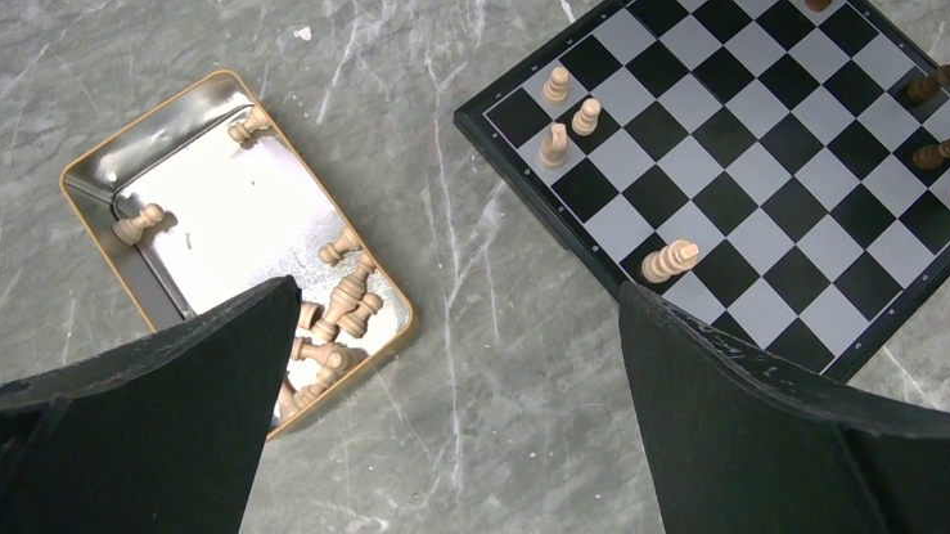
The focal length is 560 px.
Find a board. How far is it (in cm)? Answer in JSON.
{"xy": [743, 157], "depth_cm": 35.7}
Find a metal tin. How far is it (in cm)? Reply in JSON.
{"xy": [255, 215], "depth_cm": 35.3}
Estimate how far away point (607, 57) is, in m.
0.371
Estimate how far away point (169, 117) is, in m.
0.333
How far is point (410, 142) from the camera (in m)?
0.370
